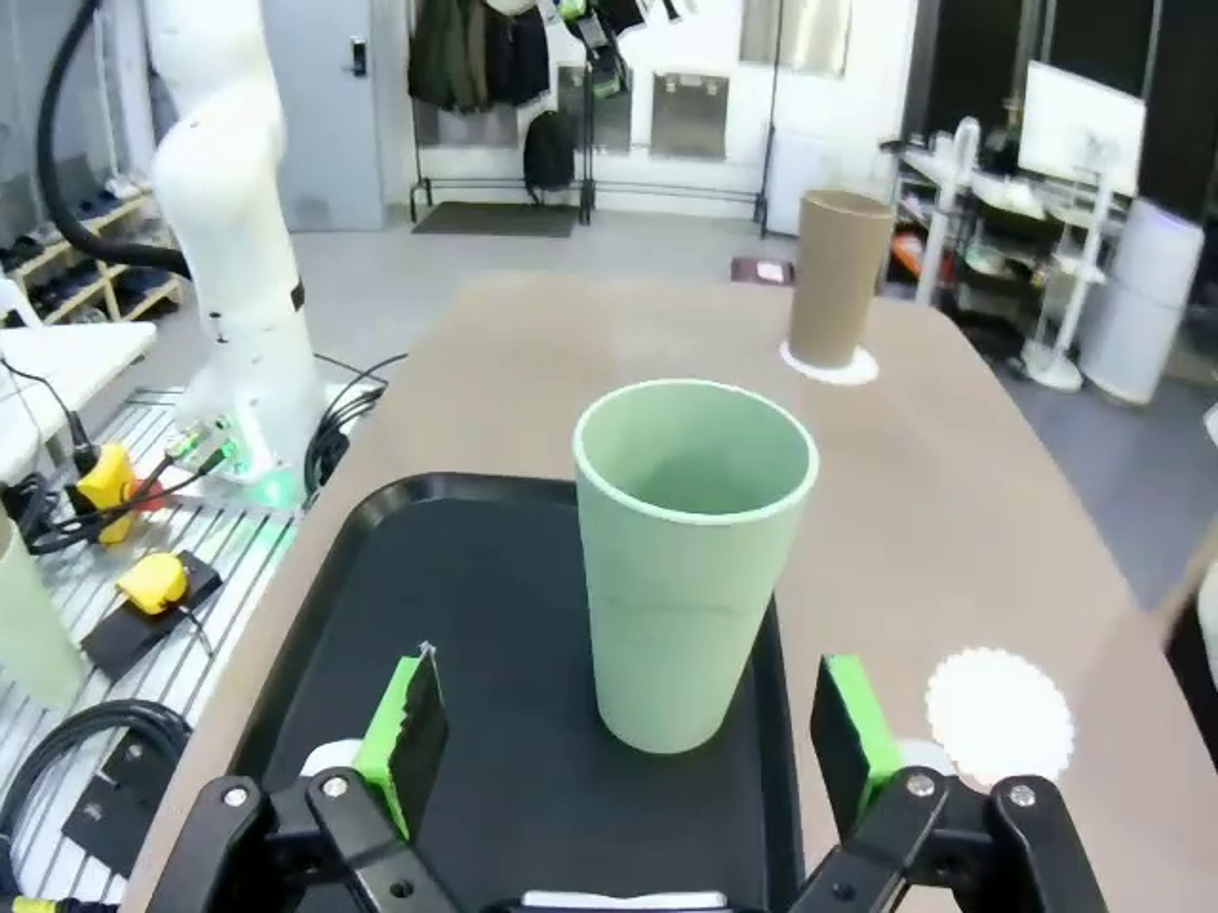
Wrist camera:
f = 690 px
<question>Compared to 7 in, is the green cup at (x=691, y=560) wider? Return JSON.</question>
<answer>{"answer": false}</answer>
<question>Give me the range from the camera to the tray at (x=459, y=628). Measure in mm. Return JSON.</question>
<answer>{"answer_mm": 369}</answer>
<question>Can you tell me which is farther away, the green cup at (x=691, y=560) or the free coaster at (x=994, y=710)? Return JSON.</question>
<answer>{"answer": "free coaster"}</answer>
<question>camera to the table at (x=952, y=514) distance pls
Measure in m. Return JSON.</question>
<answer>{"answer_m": 0.464}</answer>
